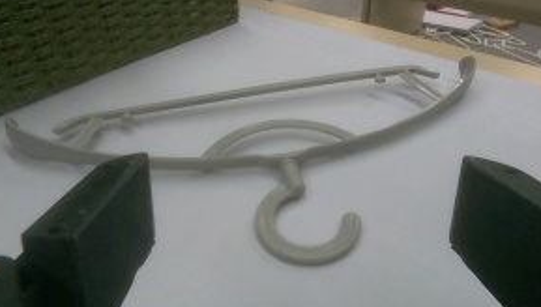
* **green woven basket (x, y):** 45,8
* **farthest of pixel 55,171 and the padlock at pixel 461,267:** Not found
